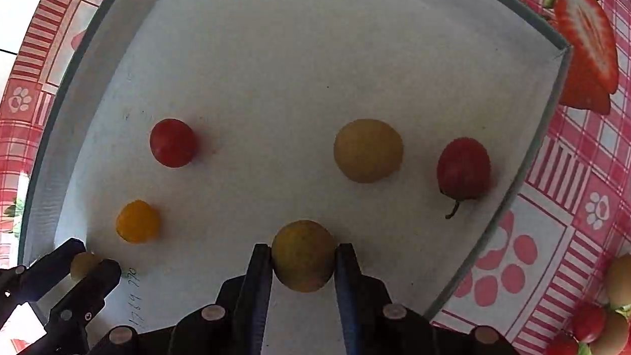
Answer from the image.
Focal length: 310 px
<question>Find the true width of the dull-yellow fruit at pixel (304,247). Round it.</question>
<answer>I'd say 0.02 metres.</answer>
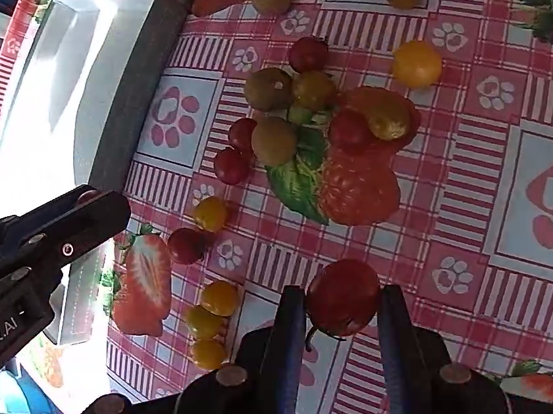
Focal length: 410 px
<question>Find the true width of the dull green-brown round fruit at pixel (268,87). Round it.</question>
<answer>I'd say 0.03 metres.</answer>
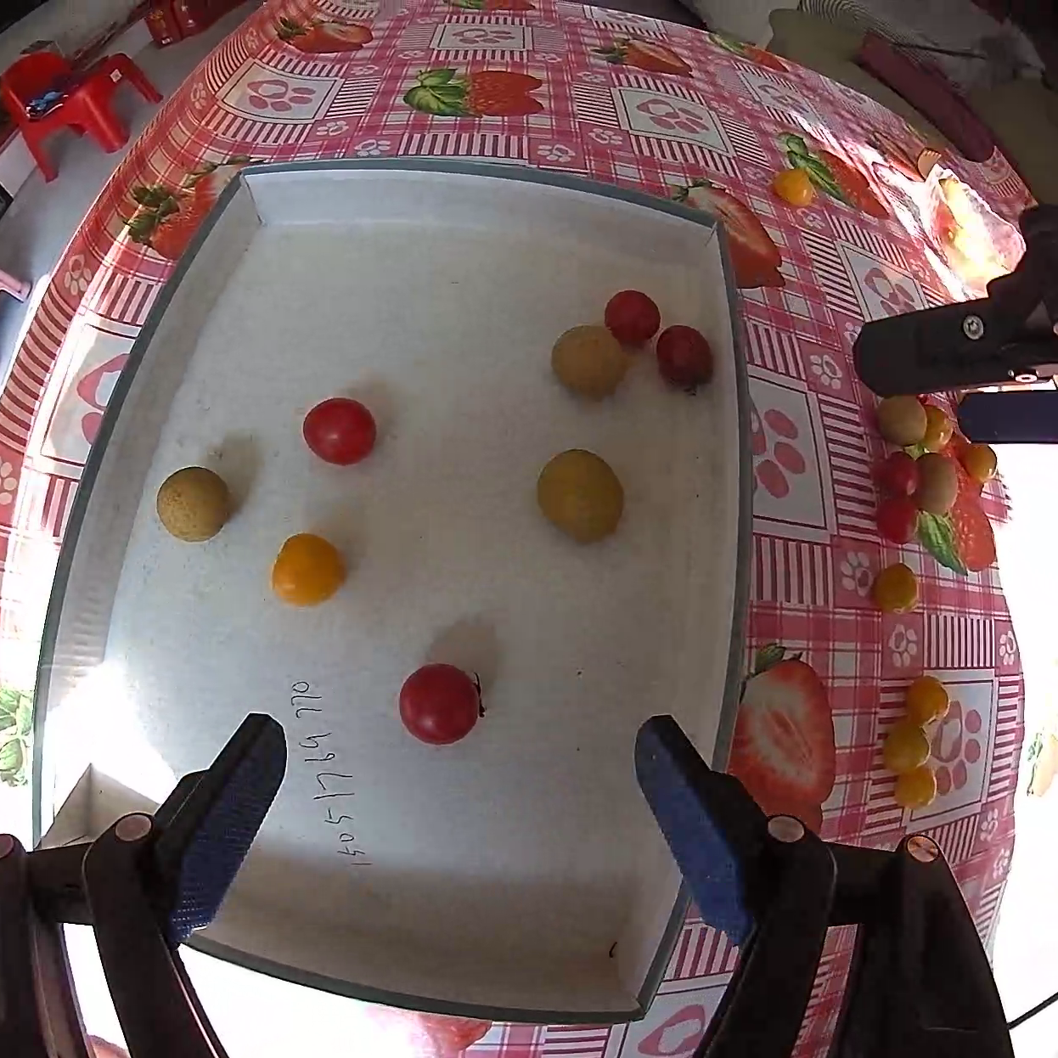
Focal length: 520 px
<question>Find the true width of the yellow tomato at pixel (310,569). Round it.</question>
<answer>I'd say 0.02 metres.</answer>
